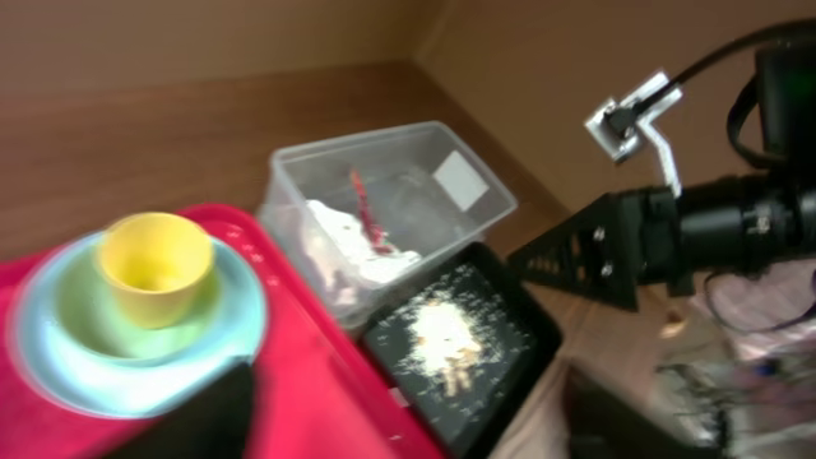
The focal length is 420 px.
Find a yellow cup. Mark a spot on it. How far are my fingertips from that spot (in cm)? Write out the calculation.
Where the fingertips would meet: pixel (404, 377), depth: about 9.5 cm
Yellow cup: pixel (156, 262), depth: about 34.9 cm
Ahead = object depth - fingertip depth = 34.9 - 9.5 = 25.4 cm
Right of the fingertips: about -21.3 cm
Down from the fingertips: about -0.7 cm
Straight-line distance = sqrt(ahead^2 + right^2 + down^2) = sqrt(25.4^2 + (-21.3)^2 + (-0.7)^2) = 33.2 cm
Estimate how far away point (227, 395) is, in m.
0.073
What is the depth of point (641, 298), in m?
0.795
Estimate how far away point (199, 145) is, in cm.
51.8
